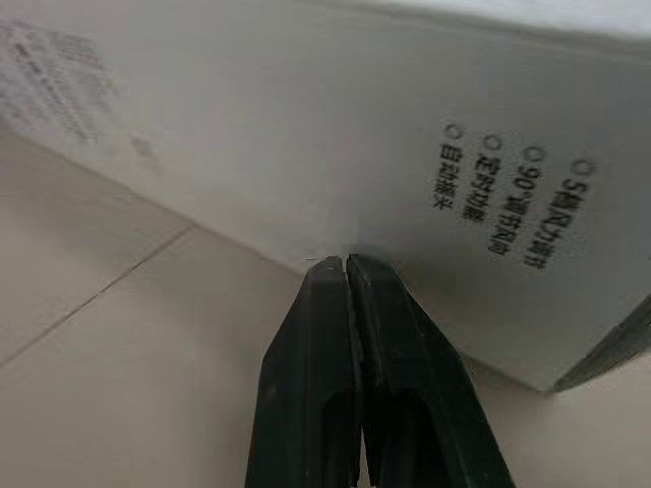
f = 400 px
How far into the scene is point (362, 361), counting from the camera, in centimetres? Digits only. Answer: 6.4
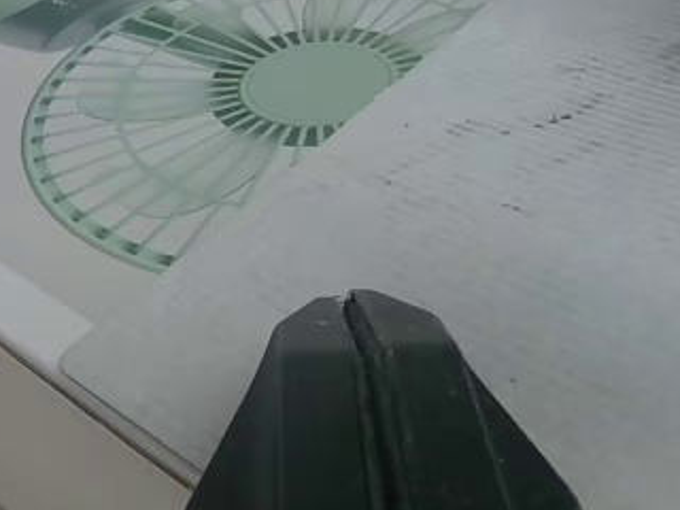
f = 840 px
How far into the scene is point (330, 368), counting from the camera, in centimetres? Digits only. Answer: 7.8
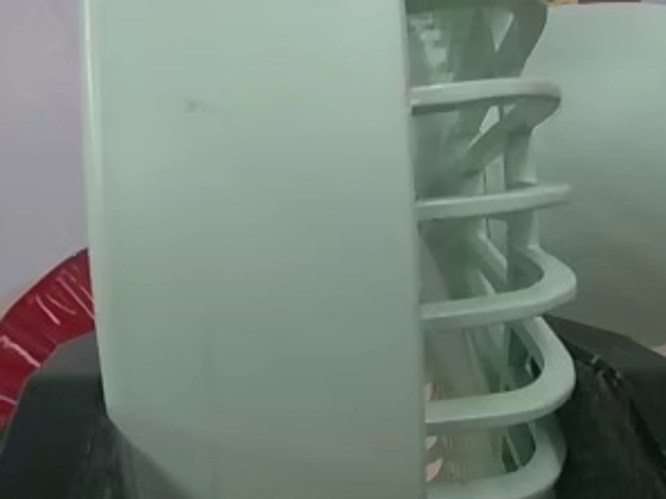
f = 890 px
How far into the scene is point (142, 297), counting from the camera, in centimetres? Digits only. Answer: 6.6
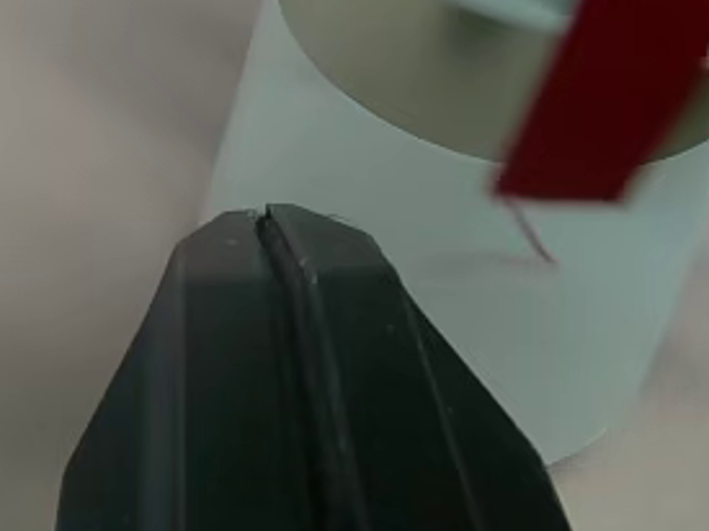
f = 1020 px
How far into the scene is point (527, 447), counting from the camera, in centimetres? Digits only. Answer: 7.0
